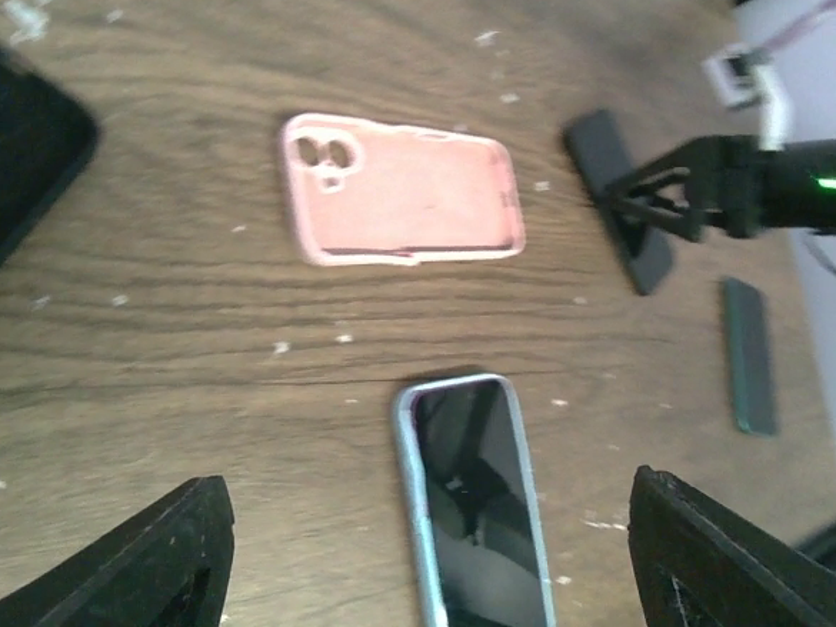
Q: Which way to the pink phone case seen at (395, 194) from the tool tip, left or right? Tell me briefly.
A: That's left.
Q: How far to the left or right of where the gripper is pointing is the black phone seen at (29, 133)? Tell me briefly.
A: 146 mm to the left or so.
Q: Based on the hand-eye camera, up or down to aim at the black phone seen at (29, 133)? Tell me briefly.
A: Up, in the image.
Q: How far must the end effector move forward until its tips are level with the pink phone case? Tell me briefly.
A: 236 mm along the approach axis.
